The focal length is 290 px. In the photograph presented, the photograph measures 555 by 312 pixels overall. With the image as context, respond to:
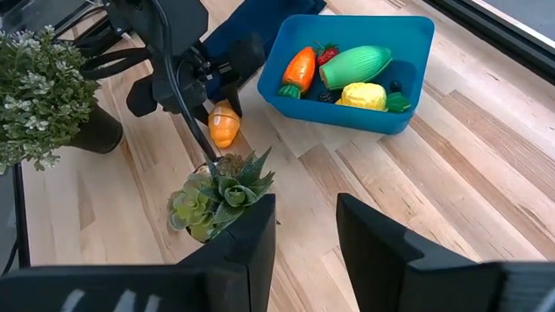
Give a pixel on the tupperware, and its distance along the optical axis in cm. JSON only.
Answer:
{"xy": [352, 73], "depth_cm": 35.0}

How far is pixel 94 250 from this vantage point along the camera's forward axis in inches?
16.96

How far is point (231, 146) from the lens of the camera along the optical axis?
41.7 cm

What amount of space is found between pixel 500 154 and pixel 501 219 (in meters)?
0.070

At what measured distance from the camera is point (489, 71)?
33.3cm

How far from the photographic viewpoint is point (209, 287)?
39 mm

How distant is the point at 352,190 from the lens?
1.106ft

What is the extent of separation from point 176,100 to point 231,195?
112 mm

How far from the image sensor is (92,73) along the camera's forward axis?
0.374 m

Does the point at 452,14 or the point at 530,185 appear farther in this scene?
the point at 452,14

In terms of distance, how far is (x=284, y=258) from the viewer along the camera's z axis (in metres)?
0.335

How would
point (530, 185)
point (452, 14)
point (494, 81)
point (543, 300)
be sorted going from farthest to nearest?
point (452, 14), point (494, 81), point (530, 185), point (543, 300)

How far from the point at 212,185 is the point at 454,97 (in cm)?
30.1

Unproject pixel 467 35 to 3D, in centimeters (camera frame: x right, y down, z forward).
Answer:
(24.5, -15.5, 35.8)

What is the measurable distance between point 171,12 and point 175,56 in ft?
0.127

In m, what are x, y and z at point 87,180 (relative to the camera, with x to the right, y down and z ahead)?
(-0.325, 0.043, 0.489)

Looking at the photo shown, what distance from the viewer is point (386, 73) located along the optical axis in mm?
370

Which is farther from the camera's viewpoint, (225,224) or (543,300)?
(225,224)
